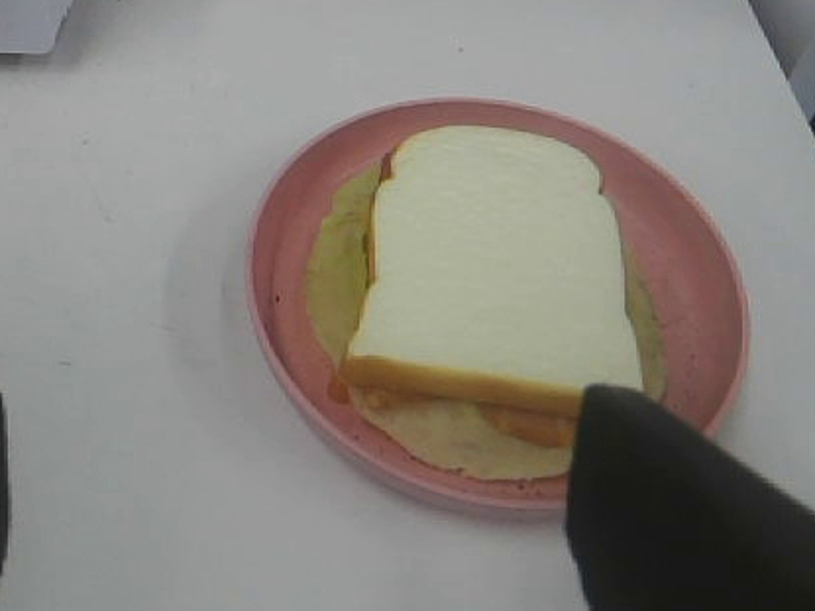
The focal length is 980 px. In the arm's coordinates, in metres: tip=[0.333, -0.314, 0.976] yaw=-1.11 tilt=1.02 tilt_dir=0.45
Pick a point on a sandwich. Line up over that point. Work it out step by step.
Sandwich: pixel (497, 272)
Spot straight below the gripper: below the image
Error right in the image ≈ 0.091 m
Error up in the image ≈ 0.159 m
Image right, in the arm's axes = (cos(yaw), sin(yaw)) = (cos(-1.11), sin(-1.11)) = (0.445, -0.896)
Image up, in the arm's axes = (-sin(yaw), cos(yaw)) = (0.896, 0.445)
Move = error right × image right + error up × image up = 0.091 × (0.445, -0.896) + 0.159 × (0.896, 0.445) = (0.183, -0.011) m
Target = tip + move = (0.333, -0.314) + (0.183, -0.011) = (0.516, -0.325) m
Length of the move = √(0.183² + (-0.011)²) = 0.183 m
Lined up before the move (within 0.02 m)? 0.183 ≥ 0.02, so no
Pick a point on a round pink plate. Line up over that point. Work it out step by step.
Round pink plate: pixel (275, 285)
Spot straight below the gripper: below the image
Error right in the image ≈ 0.006 m
Error up in the image ≈ 0.177 m
Image right, in the arm's axes = (cos(yaw), sin(yaw)) = (cos(-1.11), sin(-1.11)) = (0.445, -0.896)
Image up, in the arm's axes = (-sin(yaw), cos(yaw)) = (0.896, 0.445)
Move = error right × image right + error up × image up = 0.006 × (0.445, -0.896) + 0.177 × (0.896, 0.445) = (0.161, 0.073) m
Target = tip + move = (0.333, -0.314) + (0.161, 0.073) = (0.494, -0.241) m
Length of the move = √(0.161² + 0.073²) = 0.177 m
Lined up before the move (within 0.02 m)? 0.177 ≥ 0.02, so no
